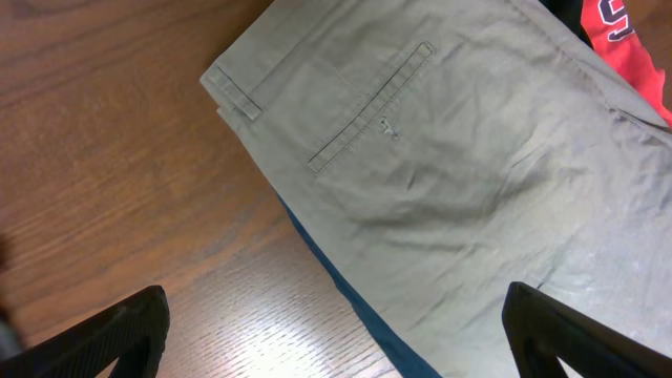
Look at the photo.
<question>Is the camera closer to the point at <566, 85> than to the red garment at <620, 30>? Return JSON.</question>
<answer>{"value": true}</answer>
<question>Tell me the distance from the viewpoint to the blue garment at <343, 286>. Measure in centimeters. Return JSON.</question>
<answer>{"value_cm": 29.4}</answer>
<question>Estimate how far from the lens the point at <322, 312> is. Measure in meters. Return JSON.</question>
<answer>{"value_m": 0.307}</answer>
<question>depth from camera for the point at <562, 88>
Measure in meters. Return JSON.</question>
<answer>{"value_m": 0.272}</answer>
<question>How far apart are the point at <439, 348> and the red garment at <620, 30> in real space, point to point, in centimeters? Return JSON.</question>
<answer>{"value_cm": 34.3}</answer>
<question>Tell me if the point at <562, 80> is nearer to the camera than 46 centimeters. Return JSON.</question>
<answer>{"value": true}</answer>
